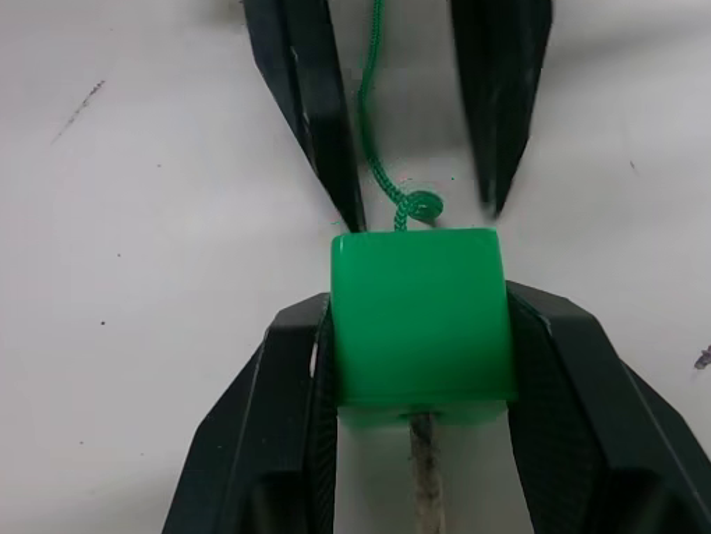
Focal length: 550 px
(1) open gripper how much for the lime green block at (420, 303)? I need it in meters.
Solution: 0.026
(2) How far from the camera would you say the lime green block at (420, 303) is? I need it in meters.
Solution: 0.083
